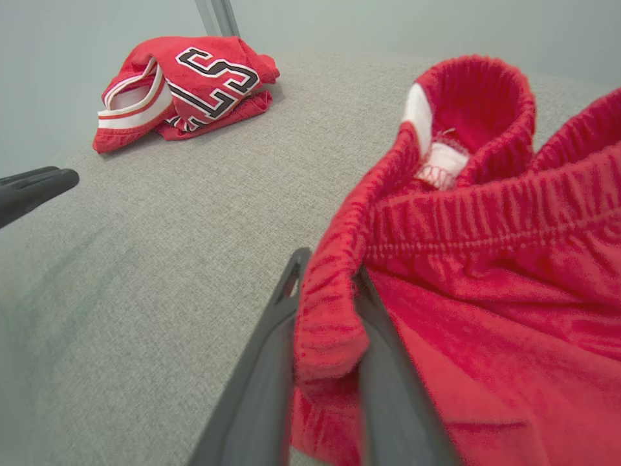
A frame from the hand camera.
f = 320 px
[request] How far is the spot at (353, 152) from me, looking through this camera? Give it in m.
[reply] 0.23 m
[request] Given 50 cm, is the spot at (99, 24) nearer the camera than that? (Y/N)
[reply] N
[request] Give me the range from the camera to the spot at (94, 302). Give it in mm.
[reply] 203 mm
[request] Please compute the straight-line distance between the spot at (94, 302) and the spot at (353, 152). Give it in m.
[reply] 0.20 m
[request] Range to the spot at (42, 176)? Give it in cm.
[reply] 17 cm
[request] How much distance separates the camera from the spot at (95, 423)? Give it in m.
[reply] 0.16 m
